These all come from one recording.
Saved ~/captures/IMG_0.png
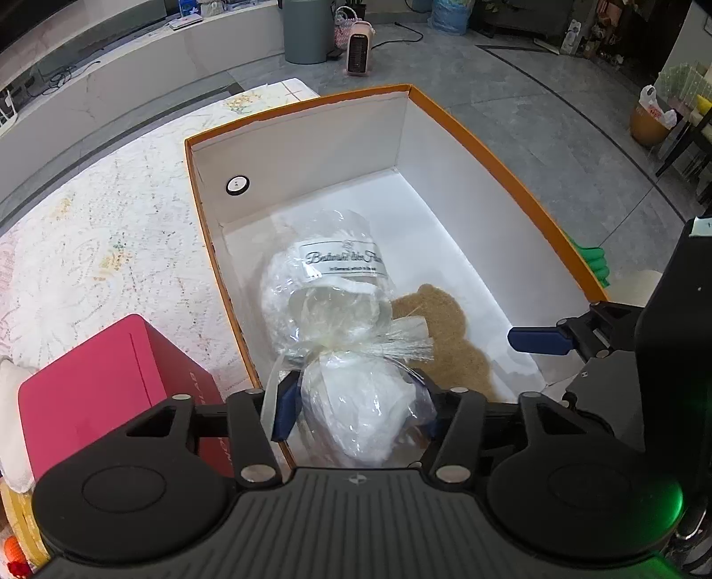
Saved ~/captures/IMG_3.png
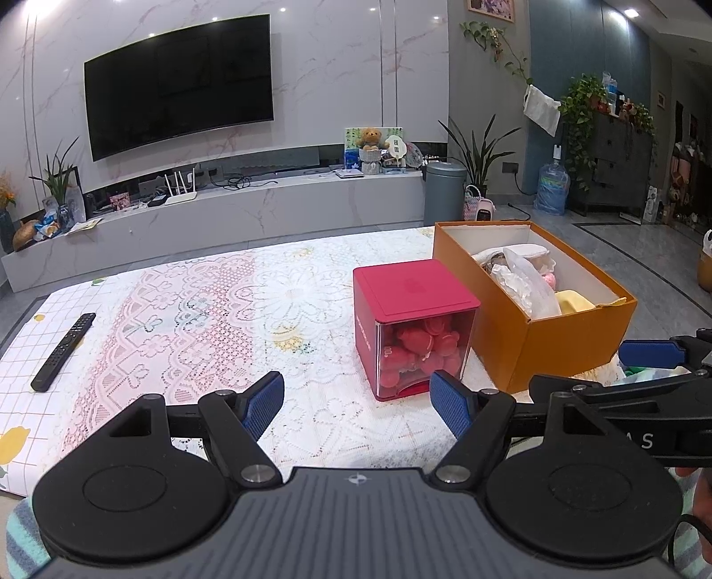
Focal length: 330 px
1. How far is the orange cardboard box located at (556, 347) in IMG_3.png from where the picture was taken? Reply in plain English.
Approximately 33.6 cm.
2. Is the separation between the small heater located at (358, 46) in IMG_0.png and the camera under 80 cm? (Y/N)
N
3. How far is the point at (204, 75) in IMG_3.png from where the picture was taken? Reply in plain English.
Looks like 139.5 cm.
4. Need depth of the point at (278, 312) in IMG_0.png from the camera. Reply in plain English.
The point at (278, 312) in IMG_0.png sits about 13.8 cm away.
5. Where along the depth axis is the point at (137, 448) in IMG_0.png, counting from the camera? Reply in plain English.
The depth is 5.9 cm.
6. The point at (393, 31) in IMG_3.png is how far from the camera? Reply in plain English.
The point at (393, 31) in IMG_3.png sits about 156.8 cm away.
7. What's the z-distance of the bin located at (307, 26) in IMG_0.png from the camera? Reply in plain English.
107.4 cm or so.
